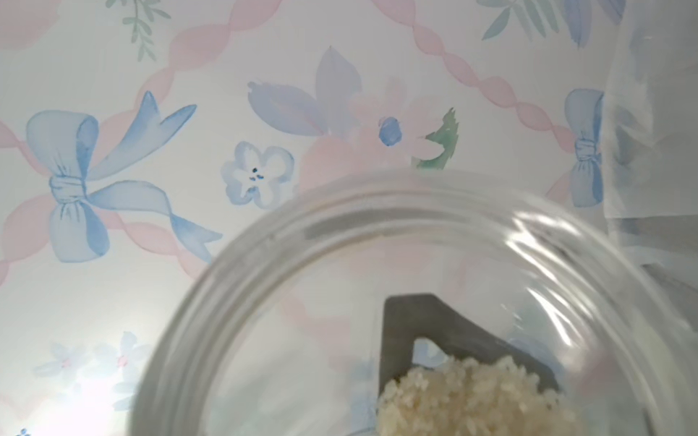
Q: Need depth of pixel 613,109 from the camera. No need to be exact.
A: 8 inches
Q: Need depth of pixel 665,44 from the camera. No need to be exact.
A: 6 inches
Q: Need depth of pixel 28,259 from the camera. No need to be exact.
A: 22 inches
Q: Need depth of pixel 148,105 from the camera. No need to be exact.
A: 21 inches
